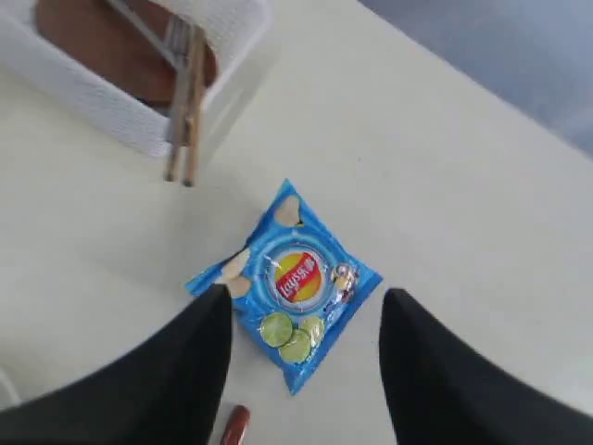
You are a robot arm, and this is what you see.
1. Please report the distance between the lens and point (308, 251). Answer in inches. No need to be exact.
15 inches
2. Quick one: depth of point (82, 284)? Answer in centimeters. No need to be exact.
35 centimeters
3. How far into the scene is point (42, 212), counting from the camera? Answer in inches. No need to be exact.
14 inches
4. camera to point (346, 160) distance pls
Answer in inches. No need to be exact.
19 inches
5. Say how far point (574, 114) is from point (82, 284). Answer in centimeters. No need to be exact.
79 centimeters
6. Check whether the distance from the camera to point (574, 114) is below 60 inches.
yes
